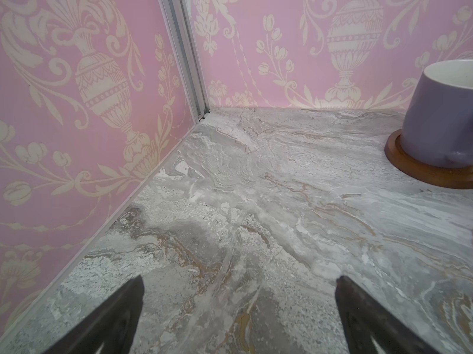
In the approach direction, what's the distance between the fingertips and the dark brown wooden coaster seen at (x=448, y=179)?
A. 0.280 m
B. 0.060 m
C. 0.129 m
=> C.
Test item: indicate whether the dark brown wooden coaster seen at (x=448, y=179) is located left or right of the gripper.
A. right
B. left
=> A.
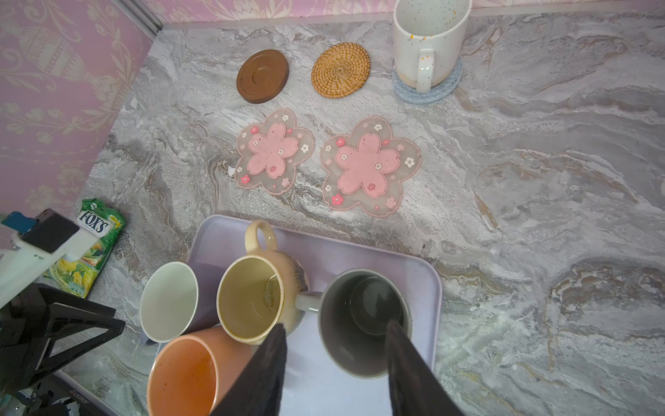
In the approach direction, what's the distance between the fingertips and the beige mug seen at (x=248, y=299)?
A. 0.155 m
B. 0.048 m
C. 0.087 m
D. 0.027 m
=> A.
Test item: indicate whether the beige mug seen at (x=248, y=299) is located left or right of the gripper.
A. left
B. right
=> A.
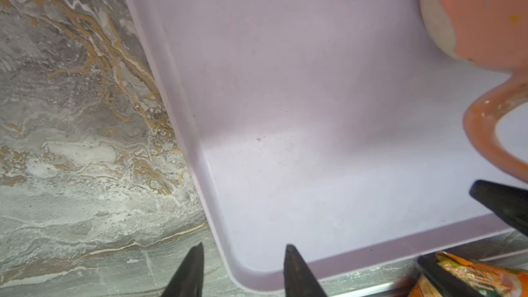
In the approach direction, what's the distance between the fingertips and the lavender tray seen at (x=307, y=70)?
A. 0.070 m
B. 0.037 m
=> A.
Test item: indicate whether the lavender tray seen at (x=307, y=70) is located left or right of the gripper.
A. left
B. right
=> B.
